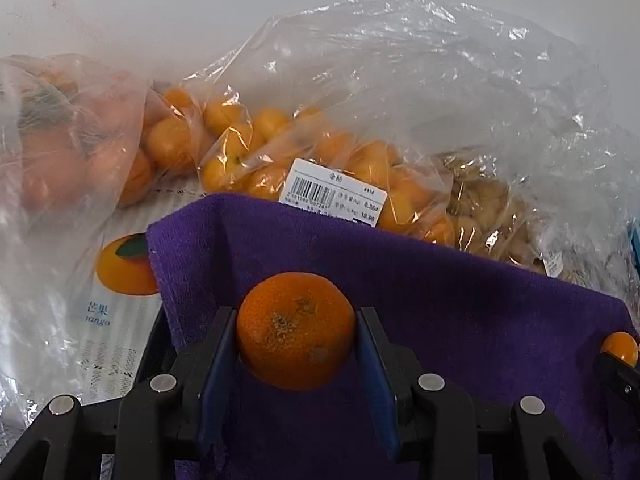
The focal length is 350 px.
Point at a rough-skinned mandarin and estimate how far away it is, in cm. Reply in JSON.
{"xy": [296, 330], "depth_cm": 10.0}
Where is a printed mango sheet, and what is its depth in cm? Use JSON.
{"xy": [120, 288], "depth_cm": 16.2}
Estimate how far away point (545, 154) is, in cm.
22.0
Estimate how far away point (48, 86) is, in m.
0.150
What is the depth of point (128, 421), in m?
0.060
